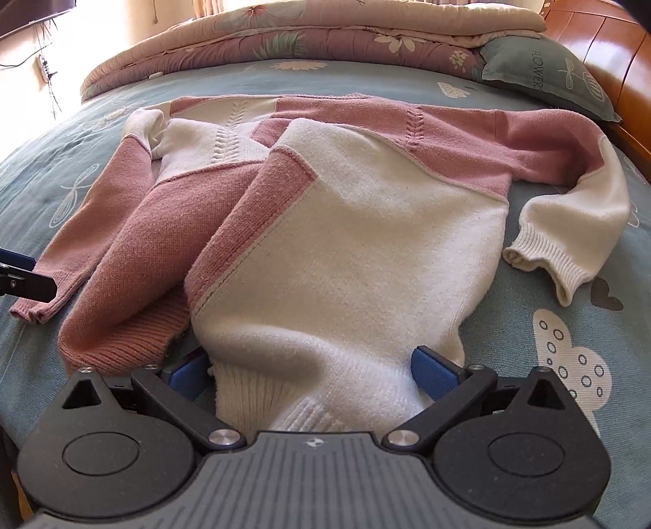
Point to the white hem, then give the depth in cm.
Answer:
[310, 402], 10.7 cm

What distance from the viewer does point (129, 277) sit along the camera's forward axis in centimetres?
13.5

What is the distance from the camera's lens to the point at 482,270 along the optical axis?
0.166 meters

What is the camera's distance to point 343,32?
26.44 inches

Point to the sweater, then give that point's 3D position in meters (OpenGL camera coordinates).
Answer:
(346,244), at (0.018, 0.020, -0.171)

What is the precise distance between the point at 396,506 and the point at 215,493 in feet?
0.099

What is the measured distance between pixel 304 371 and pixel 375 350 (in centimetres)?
4.7

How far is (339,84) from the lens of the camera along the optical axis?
49.0cm

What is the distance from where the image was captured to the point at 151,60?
0.813 meters

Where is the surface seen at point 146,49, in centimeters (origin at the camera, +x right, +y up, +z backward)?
(-66.4, 90.5, -79.2)

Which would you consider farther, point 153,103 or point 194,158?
point 153,103

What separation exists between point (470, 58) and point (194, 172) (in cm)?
87.0

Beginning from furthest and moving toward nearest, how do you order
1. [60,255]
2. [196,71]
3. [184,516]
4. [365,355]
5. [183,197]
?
[196,71]
[60,255]
[183,197]
[365,355]
[184,516]

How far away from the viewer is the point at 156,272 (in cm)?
14.4

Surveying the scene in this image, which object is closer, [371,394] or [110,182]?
[371,394]

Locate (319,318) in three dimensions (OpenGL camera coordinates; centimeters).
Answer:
(0.2, -1.8, -14.5)

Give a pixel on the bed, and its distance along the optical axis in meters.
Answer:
(522,325), 0.158 meters

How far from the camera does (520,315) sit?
0.163m

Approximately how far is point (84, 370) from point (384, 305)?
5.65 inches

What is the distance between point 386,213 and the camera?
194 millimetres
